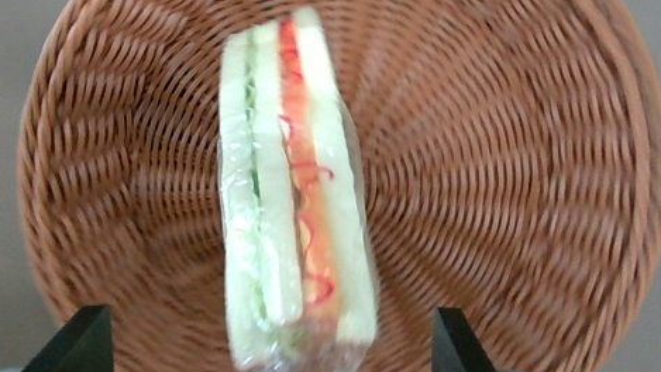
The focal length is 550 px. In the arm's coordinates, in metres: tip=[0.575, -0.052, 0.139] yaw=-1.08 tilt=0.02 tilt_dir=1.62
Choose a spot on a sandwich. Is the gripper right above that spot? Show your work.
Sandwich: pixel (291, 203)
Where the gripper would land: (279, 295)
Offset right in the image ≈ 0.003 m
Offset up in the image ≈ 0.025 m
Image right, in the arm's axes = (cos(yaw), sin(yaw)) = (cos(-1.08), sin(-1.08)) = (0.471, -0.882)
Image up, in the arm's axes = (-sin(yaw), cos(yaw)) = (0.882, 0.471)
Move = offset right × image right + offset up × image up = 0.003 × (0.471, -0.882) + 0.025 × (0.882, 0.471) = (0.023, 0.009) m
Goal = tip + move = (0.575, -0.052) + (0.023, 0.009) = (0.598, -0.043) m
Distance to move = √(0.023² + 0.009²) = 0.025 m
Lined up (within 0.02 m)? 0.025 ≥ 0.02, so no
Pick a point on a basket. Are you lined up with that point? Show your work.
Basket: pixel (495, 134)
Where the gripper would land: (279, 295)
Offset right in the image ≈ 0.102 m
Offset up in the image ≈ 0.036 m
Image right, in the arm's axes = (cos(yaw), sin(yaw)) = (cos(-1.08), sin(-1.08)) = (0.471, -0.882)
Image up, in the arm's axes = (-sin(yaw), cos(yaw)) = (0.882, 0.471)
Move = offset right × image right + offset up × image up = 0.102 × (0.471, -0.882) + 0.036 × (0.882, 0.471) = (0.080, -0.073) m
Goal = tip + move = (0.575, -0.052) + (0.080, -0.073) = (0.655, -0.125) m
Distance to move = √(0.080² + (-0.073)²) = 0.108 m
Lined up (within 0.02 m)? 0.108 ≥ 0.02, so no
